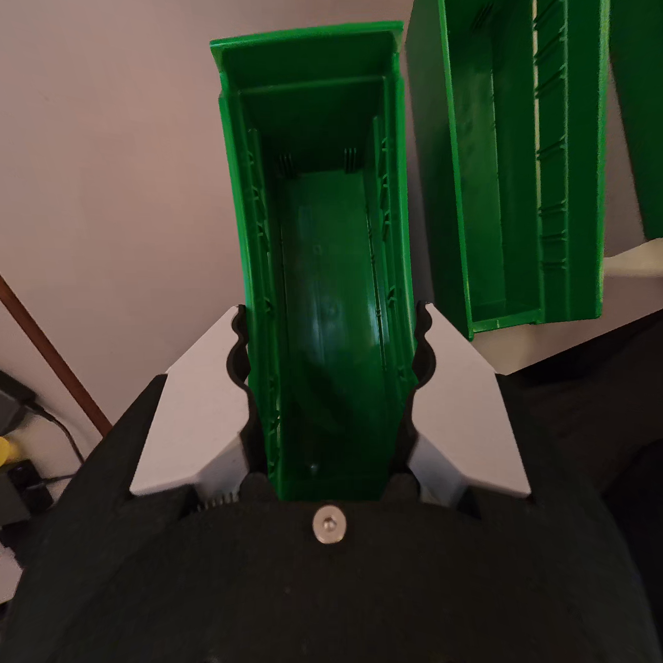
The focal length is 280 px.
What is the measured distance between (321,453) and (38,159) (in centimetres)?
40.2

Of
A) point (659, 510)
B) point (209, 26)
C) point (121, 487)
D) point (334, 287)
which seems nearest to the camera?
point (121, 487)

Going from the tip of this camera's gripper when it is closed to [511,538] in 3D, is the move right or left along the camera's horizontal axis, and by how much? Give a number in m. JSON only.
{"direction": "right", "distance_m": 0.033}

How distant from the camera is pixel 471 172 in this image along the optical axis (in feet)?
0.94

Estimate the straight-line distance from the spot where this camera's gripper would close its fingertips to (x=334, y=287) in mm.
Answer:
67

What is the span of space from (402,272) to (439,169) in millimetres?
143

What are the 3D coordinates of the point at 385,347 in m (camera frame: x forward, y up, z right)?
(0.194, -0.011, 0.038)

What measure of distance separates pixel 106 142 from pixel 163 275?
0.14 meters

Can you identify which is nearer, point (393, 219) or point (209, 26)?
point (393, 219)

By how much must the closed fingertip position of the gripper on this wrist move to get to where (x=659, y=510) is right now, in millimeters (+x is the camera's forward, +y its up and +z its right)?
(156, -214, 362)

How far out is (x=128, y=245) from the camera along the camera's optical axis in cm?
30.3

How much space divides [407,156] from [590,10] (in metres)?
0.14

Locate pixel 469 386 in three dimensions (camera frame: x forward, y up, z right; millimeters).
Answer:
(83, -16, 41)

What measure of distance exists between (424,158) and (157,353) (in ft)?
1.17

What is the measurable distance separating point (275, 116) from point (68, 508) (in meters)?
0.21

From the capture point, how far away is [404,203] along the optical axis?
143 mm

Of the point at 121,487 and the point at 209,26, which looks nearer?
the point at 121,487

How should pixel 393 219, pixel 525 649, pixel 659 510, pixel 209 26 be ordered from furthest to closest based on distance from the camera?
pixel 659 510 → pixel 209 26 → pixel 393 219 → pixel 525 649

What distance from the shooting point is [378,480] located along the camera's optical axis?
189 millimetres

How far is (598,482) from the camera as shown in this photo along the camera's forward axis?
1.179ft

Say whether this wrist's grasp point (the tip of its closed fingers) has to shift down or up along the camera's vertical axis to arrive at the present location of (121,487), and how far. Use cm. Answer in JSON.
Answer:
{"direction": "down", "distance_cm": 4.8}

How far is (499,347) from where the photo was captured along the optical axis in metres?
0.33

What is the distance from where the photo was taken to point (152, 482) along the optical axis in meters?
0.06

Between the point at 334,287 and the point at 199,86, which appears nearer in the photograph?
the point at 334,287

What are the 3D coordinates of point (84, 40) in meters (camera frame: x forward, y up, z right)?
(0.261, 0.274, -0.232)

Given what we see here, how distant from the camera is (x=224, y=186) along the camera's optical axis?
290 mm

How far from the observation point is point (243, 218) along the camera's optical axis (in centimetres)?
14.0
